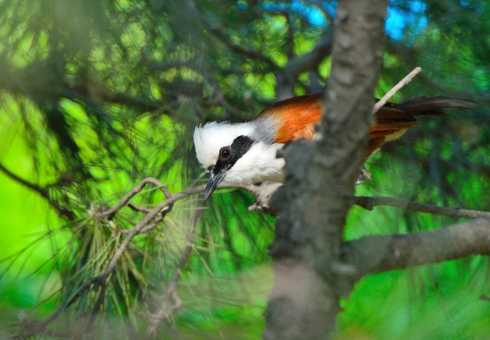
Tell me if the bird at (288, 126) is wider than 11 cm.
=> No.
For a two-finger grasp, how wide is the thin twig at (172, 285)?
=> 0.6 cm.
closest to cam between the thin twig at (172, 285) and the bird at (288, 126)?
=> The thin twig.
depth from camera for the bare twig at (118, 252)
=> 63.1 cm.
